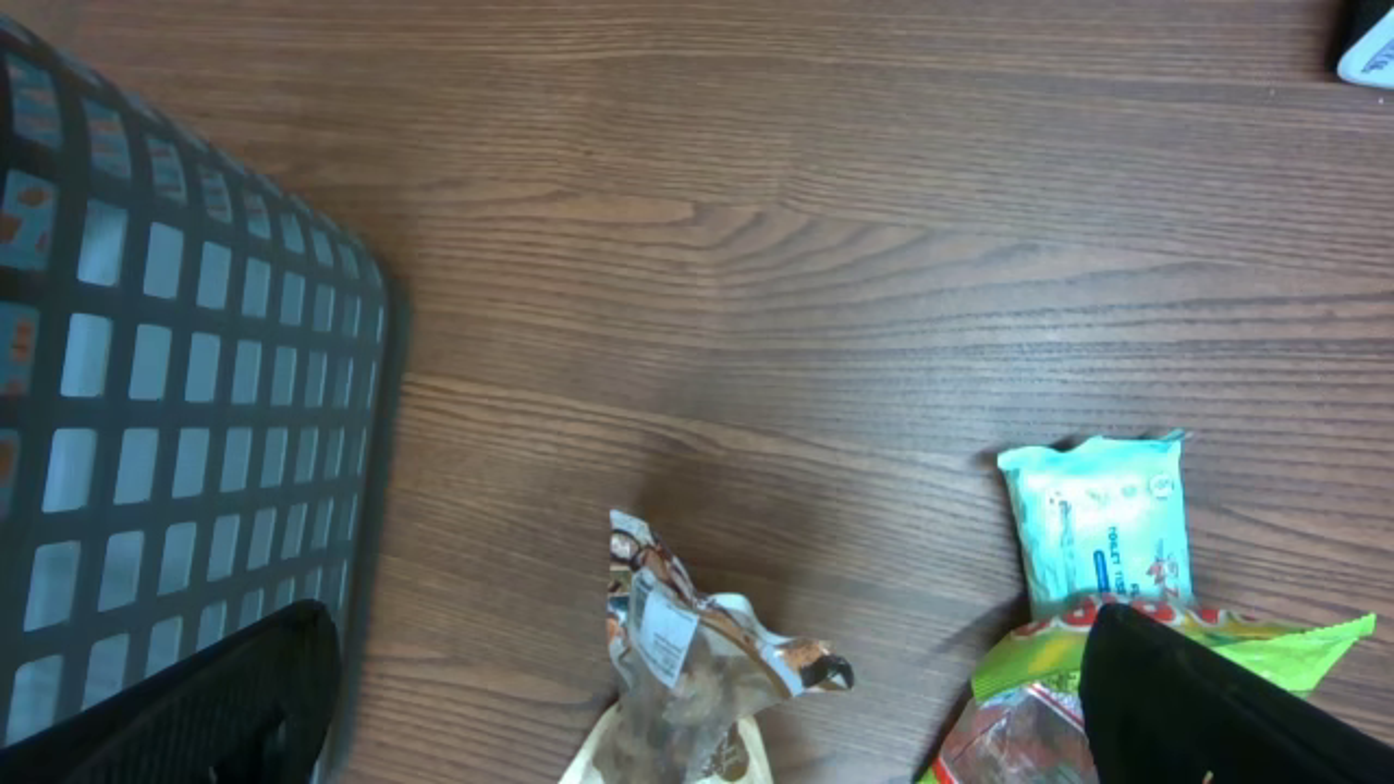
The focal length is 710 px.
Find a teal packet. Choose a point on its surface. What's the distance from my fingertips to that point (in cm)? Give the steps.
Where the fingertips would meet: at (693, 644), depth ≈ 9.5 cm
Teal packet: at (1096, 493), depth ≈ 32.4 cm
Forward = object depth - fingertip depth = 32.4 - 9.5 = 22.9 cm
Right of the fingertips ≈ 18.3 cm
Down from the fingertips ≈ 1.2 cm
Total distance = √(forward² + right² + down²) = √(22.9² + 18.3² + 1.2²) = 29.3 cm
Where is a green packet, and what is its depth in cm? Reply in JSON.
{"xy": [1286, 652], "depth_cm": 26.7}
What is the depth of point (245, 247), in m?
0.274
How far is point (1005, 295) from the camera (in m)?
0.370
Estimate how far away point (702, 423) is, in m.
0.395
